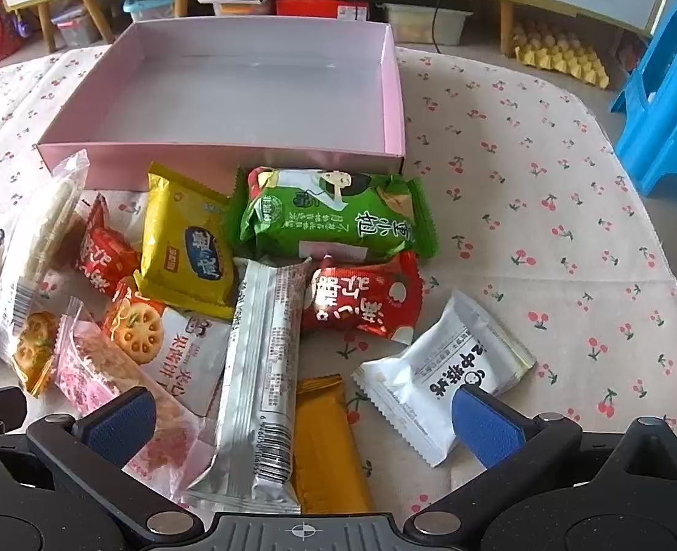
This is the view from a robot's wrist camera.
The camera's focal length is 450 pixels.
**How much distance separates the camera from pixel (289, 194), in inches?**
9.6 in.

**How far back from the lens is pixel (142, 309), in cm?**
22.9 cm.

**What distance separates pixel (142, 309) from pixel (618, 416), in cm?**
27.8 cm.

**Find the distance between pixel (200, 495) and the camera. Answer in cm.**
17.3 cm.

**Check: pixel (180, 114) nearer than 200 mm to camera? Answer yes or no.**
No.

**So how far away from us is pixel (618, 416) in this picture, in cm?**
22.1 cm.

